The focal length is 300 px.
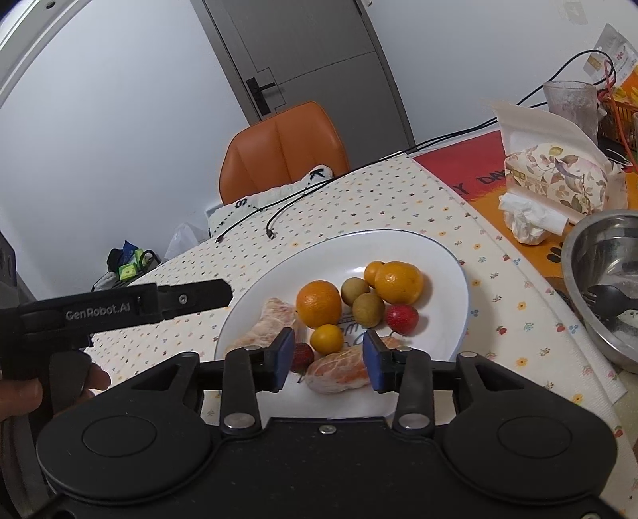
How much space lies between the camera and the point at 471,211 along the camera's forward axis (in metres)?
0.31

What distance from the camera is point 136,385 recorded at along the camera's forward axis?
66 mm

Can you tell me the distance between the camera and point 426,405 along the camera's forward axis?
6.2cm

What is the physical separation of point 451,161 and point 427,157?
2.40 inches

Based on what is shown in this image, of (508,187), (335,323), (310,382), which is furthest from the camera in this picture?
(508,187)

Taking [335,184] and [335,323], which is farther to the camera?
[335,184]

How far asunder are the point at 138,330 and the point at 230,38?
1.62 metres

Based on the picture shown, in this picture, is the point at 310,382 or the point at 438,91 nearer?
the point at 310,382

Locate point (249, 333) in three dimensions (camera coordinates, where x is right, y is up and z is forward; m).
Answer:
(-0.067, -0.059, 0.241)

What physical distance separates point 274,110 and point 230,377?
1.72 metres

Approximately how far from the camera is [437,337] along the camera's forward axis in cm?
18.6

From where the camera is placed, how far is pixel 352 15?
4.139ft

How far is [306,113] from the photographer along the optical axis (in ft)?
2.75

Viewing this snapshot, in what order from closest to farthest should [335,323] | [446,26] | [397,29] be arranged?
1. [335,323]
2. [446,26]
3. [397,29]

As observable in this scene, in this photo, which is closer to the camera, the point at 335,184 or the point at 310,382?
the point at 310,382

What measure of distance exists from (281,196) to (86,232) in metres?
1.83

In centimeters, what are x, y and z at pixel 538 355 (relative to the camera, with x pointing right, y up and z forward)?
(13.8, -6.0, 15.4)

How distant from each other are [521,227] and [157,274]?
649 millimetres

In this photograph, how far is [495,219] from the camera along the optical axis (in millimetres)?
287

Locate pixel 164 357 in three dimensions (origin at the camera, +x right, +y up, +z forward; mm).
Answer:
(-204, -116, 317)

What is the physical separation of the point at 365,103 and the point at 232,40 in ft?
2.85

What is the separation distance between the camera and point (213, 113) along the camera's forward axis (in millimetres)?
1478

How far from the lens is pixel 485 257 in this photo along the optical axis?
0.800 feet
